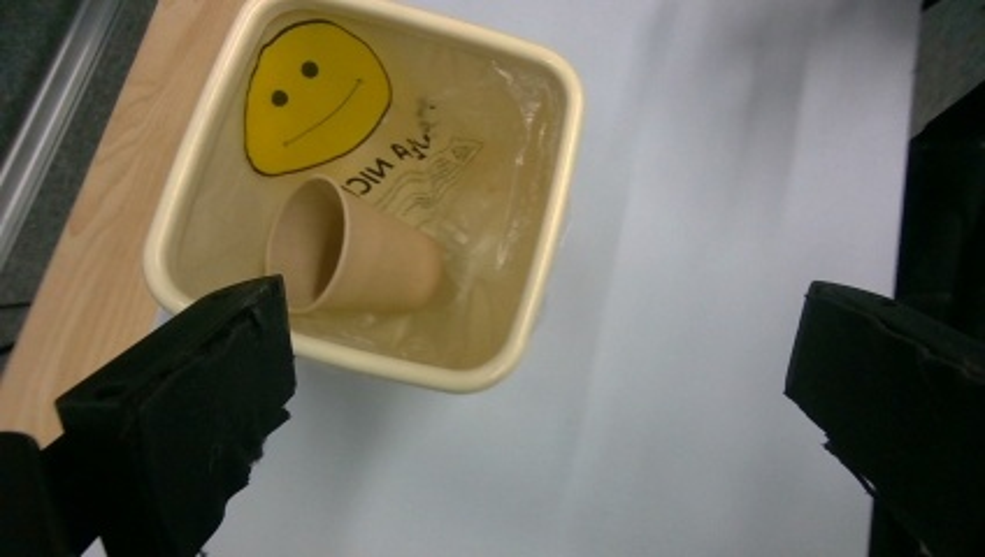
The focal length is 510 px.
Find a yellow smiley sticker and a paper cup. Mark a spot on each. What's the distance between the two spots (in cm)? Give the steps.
Yellow smiley sticker: pixel (314, 96), depth ≈ 26.0 cm
Paper cup: pixel (351, 258), depth ≈ 24.7 cm
Gap in the image plane ≈ 8.8 cm
Depth gap = 26.0 - 24.7 = 1.3 cm
Straight-line distance = √(gap in the image plane² + depth gap²) = √(8.8² + 1.3²) = 8.9 cm
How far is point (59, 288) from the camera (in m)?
0.359
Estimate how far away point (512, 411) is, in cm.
33.6
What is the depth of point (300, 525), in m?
0.318
